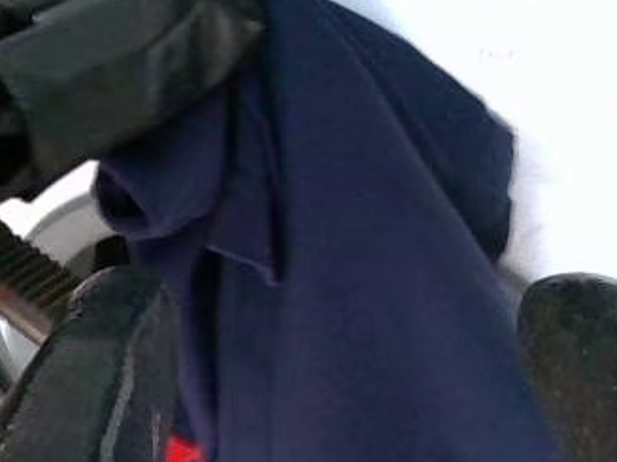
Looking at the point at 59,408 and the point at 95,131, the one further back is the point at 95,131.
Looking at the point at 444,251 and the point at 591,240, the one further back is the point at 591,240.
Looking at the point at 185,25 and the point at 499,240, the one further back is the point at 499,240.
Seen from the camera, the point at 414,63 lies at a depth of 8.8 inches.
